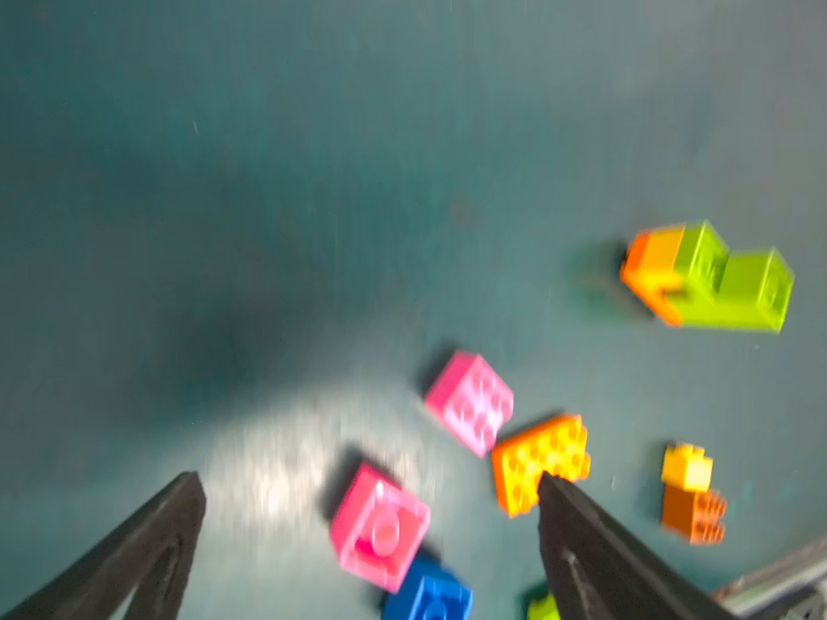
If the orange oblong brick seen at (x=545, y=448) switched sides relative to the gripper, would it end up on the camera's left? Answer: Yes.
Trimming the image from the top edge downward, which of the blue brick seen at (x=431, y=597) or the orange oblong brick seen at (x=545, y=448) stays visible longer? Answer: The blue brick.
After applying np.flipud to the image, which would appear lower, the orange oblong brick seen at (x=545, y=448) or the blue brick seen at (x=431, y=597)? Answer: The orange oblong brick.
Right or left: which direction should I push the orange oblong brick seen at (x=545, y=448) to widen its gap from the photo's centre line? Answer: Right.
